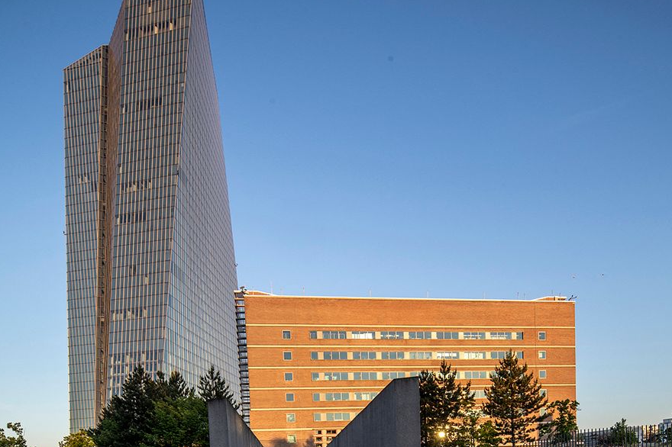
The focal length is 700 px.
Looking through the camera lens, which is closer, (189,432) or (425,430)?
(189,432)

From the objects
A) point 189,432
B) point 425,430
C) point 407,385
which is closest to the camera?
point 407,385

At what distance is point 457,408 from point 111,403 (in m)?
36.2

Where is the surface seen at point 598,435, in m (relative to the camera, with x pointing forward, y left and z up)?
(25.28, -9.73, -7.90)

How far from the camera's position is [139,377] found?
74.1m

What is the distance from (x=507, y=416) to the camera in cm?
7793

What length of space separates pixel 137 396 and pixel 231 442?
54.1 metres

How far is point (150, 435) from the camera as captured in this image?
5850cm

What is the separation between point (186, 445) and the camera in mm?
56471

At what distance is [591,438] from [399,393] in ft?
43.3

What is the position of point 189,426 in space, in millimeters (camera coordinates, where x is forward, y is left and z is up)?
(55990, 11742, -16389)

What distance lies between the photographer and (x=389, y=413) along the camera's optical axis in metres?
16.1

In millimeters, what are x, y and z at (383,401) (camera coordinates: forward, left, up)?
(16818, -1167, -4364)

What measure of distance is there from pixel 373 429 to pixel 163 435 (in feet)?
143

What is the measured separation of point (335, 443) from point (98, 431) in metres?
45.8

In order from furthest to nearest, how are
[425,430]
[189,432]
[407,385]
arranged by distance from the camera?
[425,430] → [189,432] → [407,385]

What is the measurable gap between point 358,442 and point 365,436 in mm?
2060

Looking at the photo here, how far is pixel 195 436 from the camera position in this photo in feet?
183

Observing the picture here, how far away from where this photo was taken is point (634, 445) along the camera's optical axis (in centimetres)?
2355

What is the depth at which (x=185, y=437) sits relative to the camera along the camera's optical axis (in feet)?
182

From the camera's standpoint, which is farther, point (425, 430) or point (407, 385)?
point (425, 430)

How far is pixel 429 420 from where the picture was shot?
236ft
